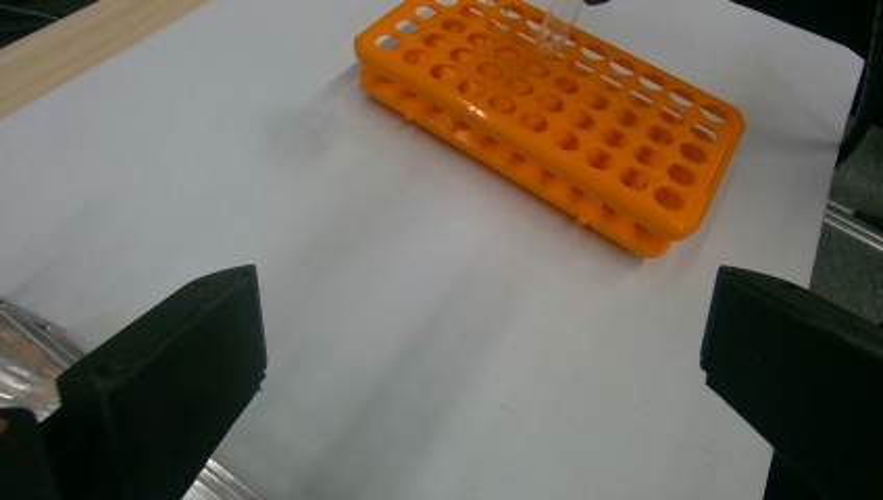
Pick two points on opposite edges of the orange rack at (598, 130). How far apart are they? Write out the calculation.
Real size ≈ 23.8 cm
Edges: (375, 25), (712, 193)
Size in pixels = sqrt((712 - 375)^2 + (193 - 25)^2) = 377 px
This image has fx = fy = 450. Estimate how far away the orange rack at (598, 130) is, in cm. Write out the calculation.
Distance = focal length * real size / size in pixels = 450 * 23.8 / 377 = 28.4 cm
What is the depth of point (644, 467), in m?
0.229
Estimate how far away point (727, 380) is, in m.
0.083
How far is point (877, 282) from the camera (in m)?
1.119
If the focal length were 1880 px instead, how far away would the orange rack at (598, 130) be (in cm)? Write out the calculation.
Distance = focal length * real size / size in pixels = 1880 * 23.8 / 377 = 118.7 cm
